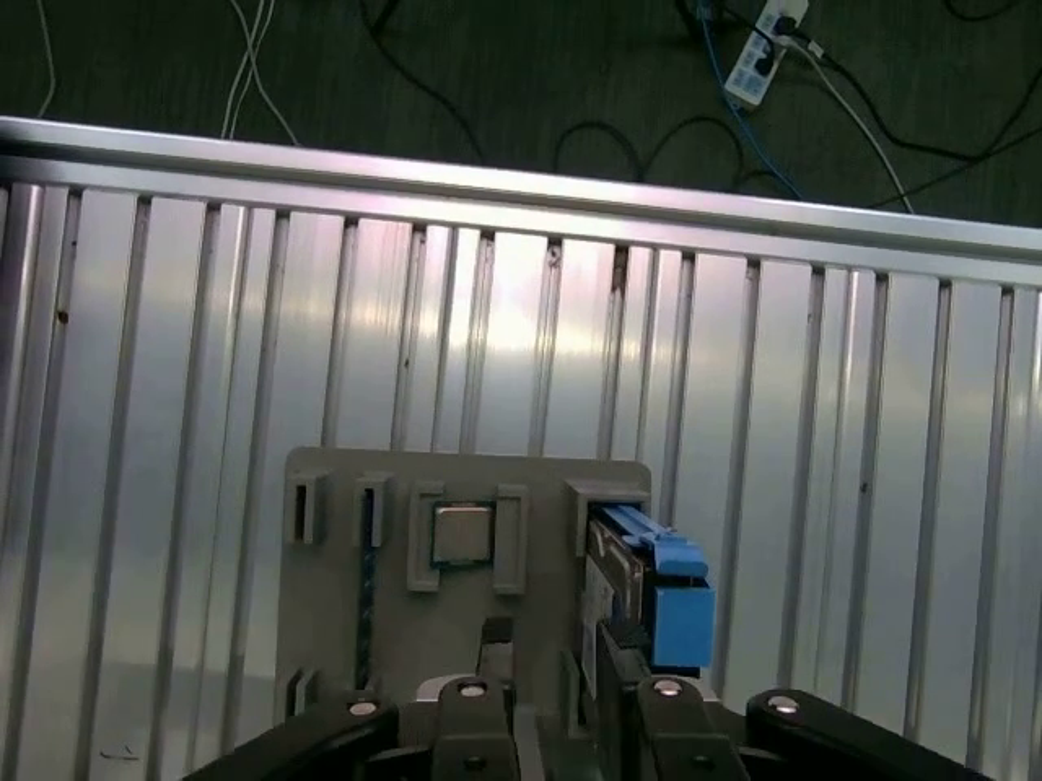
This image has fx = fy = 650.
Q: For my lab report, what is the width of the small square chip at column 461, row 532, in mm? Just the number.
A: 31
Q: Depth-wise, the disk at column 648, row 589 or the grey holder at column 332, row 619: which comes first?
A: disk
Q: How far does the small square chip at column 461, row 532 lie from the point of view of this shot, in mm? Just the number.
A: 356
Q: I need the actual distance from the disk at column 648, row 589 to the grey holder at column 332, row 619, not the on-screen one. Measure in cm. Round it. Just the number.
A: 21
